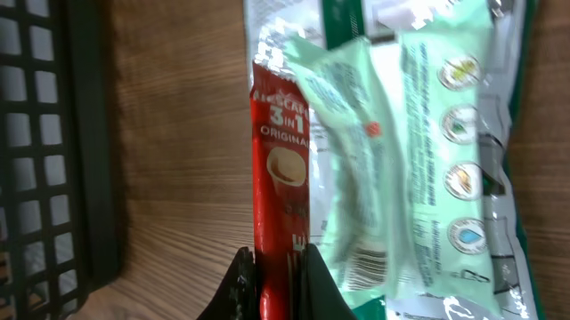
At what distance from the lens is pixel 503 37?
10.5 cm

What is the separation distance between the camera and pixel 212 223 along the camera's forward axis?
8.95 inches

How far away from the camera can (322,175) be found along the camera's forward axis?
137 millimetres

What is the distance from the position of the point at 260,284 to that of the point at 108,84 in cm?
29.5

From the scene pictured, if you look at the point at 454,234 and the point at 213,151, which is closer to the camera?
the point at 454,234

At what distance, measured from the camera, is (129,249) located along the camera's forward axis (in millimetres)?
302

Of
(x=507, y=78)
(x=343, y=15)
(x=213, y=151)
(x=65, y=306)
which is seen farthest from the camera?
(x=65, y=306)

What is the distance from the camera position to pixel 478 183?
3.79 inches

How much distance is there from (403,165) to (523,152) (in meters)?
0.052

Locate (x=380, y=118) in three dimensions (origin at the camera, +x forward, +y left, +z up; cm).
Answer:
(11.6, -3.8, 1.7)

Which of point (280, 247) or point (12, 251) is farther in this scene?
point (12, 251)

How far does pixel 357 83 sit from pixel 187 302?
0.243 metres

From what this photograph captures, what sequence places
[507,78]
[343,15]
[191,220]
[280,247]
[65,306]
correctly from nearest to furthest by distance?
[280,247] < [507,78] < [343,15] < [191,220] < [65,306]

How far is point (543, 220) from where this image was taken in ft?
0.386

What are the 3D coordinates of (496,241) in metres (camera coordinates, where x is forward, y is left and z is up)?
(0.108, -0.080, -0.031)

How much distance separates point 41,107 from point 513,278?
335mm

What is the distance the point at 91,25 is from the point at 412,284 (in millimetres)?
347

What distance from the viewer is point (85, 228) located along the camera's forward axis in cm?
28.1

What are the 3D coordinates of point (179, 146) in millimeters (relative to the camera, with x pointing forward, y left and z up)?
(240, 88, 12)

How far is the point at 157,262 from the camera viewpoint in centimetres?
27.7

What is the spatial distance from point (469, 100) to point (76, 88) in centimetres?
31.6

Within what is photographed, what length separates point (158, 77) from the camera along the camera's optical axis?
9.66 inches

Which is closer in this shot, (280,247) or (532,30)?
(280,247)
